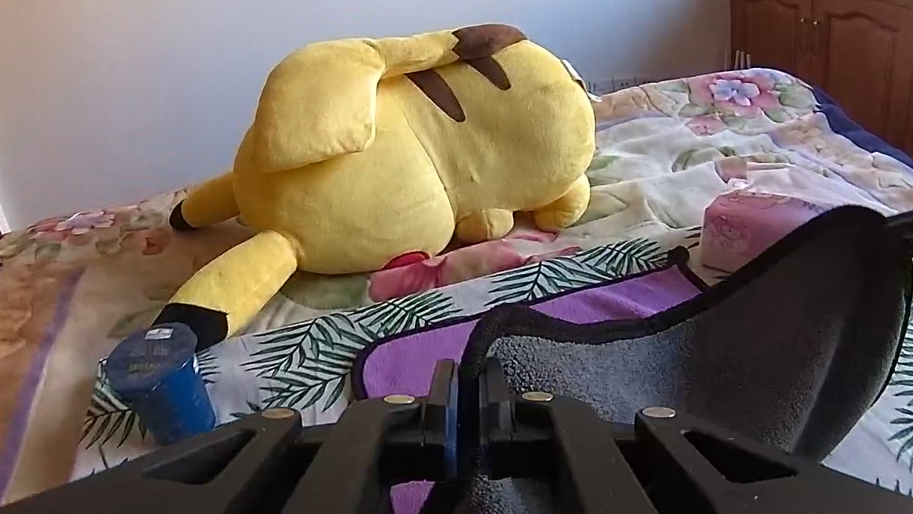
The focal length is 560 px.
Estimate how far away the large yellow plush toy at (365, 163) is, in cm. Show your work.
Physical size ≈ 22.4 cm
Edge pixels: (327, 41), (398, 265)
Apparent size = √((398 − 327)² + (265 − 41)²) = 235 px
Depth = focal length × physical size ÷ apparent size = 560 × 22.4 ÷ 235 = 53.4 cm
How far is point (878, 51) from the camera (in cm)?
110.7
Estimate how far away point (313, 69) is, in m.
0.47
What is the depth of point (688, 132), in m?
0.78
